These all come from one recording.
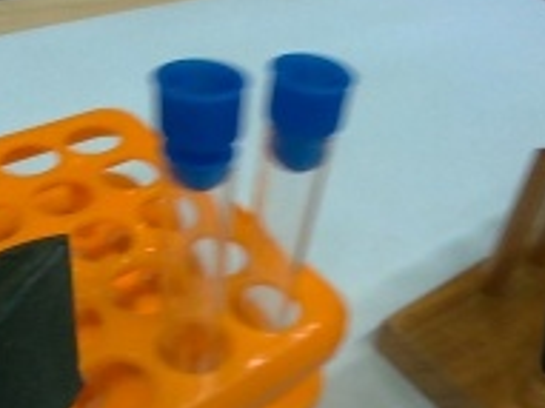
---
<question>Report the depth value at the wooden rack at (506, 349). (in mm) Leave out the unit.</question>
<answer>202</answer>
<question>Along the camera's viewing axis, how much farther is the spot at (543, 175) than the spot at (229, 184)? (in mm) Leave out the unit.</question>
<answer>72</answer>
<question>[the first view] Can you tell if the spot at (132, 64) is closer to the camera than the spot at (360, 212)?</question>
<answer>No.</answer>
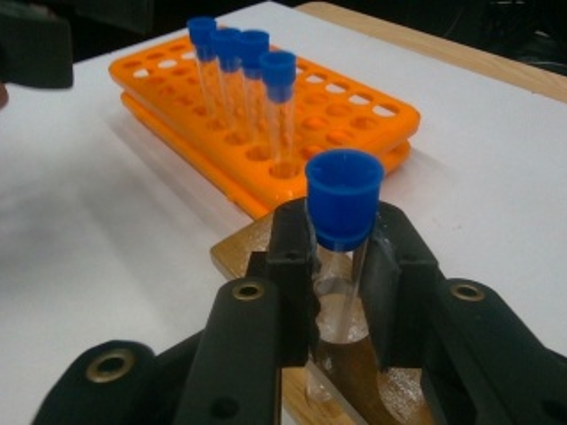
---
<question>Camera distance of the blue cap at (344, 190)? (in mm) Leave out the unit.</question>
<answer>66</answer>
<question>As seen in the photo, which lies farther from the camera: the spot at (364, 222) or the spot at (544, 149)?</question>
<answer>spot at (544, 149)</answer>
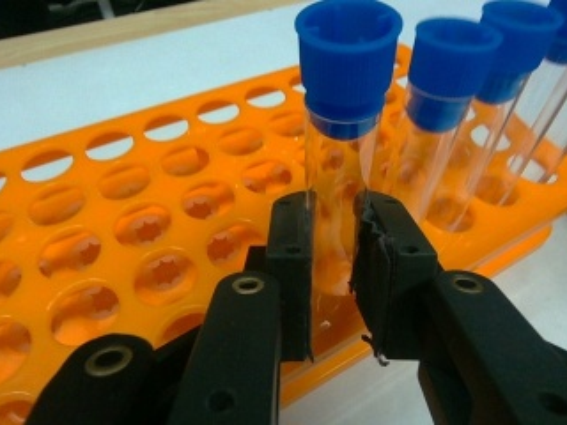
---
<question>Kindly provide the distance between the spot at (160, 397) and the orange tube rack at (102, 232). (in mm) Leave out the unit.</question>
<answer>78</answer>
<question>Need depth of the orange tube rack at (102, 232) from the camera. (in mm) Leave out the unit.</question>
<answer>126</answer>
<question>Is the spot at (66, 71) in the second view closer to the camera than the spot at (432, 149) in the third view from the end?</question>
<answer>Yes.</answer>
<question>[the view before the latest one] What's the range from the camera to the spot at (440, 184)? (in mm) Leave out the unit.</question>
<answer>270</answer>
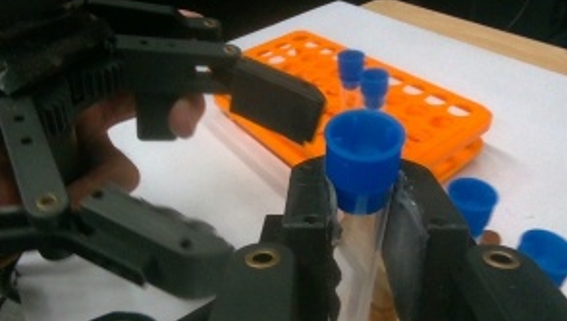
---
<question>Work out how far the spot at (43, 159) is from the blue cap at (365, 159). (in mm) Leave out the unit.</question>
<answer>97</answer>
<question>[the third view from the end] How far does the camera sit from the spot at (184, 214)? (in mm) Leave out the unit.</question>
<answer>266</answer>
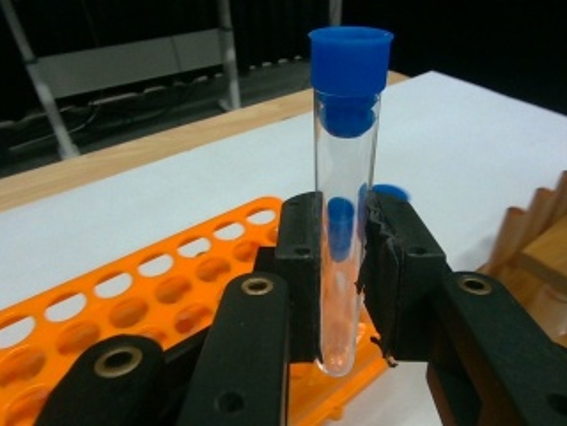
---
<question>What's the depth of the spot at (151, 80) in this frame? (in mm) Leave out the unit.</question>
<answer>2102</answer>
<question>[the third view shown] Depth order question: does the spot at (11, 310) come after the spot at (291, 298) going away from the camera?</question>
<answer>Yes.</answer>
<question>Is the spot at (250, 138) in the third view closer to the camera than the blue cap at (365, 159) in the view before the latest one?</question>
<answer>No.</answer>
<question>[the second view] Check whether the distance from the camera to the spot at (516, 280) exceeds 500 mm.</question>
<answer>No.</answer>
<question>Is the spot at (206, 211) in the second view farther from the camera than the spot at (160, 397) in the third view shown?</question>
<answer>Yes.</answer>
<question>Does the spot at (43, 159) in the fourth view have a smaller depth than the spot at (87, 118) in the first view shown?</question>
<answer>Yes.</answer>
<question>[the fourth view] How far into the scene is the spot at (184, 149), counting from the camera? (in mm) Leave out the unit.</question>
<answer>399</answer>
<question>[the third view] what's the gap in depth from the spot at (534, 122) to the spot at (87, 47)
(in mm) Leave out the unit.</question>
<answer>225</answer>
